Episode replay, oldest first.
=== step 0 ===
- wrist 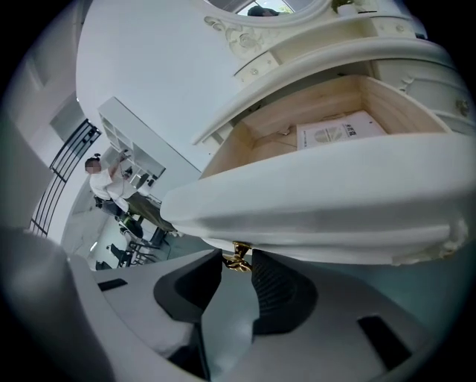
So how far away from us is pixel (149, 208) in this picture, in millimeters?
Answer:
1210 mm.
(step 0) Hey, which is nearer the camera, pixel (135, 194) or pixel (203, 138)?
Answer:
Pixel (203, 138).
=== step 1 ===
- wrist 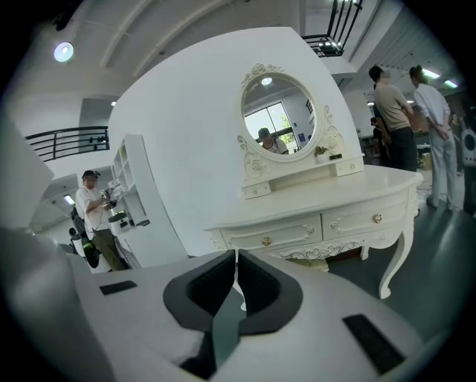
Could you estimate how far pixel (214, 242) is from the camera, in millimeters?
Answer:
500 mm.
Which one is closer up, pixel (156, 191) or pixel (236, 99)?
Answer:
Pixel (236, 99).
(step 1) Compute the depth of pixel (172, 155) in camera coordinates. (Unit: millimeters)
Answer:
996 mm.
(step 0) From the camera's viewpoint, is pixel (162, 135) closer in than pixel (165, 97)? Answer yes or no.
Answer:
No.
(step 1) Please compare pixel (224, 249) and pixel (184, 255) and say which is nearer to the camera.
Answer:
Pixel (224, 249).
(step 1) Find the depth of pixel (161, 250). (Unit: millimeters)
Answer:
1070 mm.
